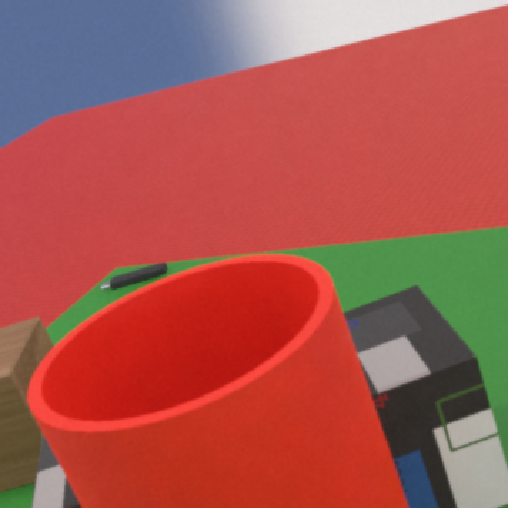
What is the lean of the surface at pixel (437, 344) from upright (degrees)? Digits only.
90
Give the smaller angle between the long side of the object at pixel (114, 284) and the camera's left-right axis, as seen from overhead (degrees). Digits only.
4
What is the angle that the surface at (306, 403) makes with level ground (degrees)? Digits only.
90
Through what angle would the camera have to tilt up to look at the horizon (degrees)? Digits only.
21
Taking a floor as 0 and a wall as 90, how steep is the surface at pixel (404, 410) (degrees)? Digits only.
90
